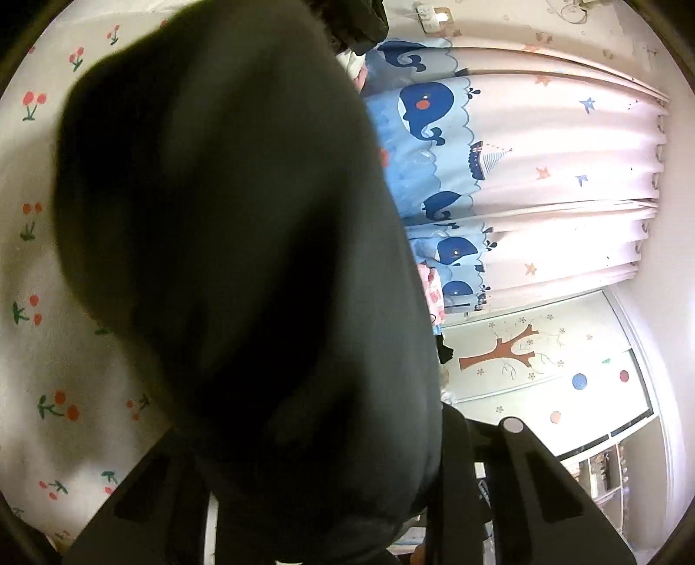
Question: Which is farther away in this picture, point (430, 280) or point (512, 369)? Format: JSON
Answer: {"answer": "point (512, 369)"}

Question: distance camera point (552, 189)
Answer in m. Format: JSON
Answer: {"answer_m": 1.02}

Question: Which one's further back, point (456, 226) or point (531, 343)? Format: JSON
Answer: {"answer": "point (531, 343)"}

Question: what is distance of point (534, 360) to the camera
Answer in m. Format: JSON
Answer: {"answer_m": 1.55}

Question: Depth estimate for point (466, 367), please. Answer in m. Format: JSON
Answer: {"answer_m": 1.76}

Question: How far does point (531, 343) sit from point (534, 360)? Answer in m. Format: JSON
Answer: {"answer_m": 0.14}

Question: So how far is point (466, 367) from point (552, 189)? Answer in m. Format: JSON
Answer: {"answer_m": 1.33}

